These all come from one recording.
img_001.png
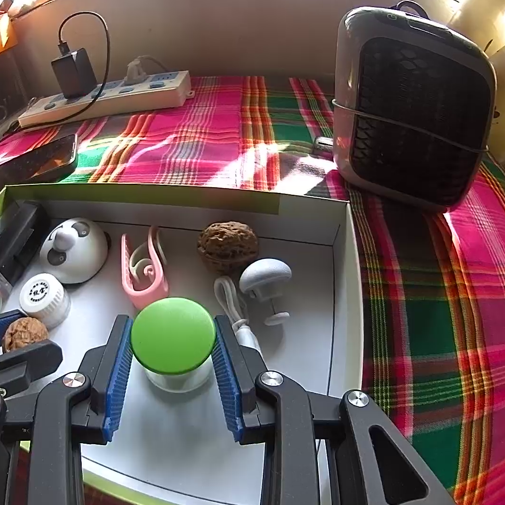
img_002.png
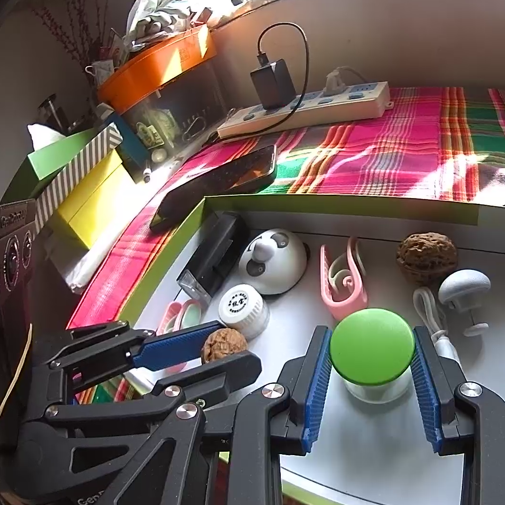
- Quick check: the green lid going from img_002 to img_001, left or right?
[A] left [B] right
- A
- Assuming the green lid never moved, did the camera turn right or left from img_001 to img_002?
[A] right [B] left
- B
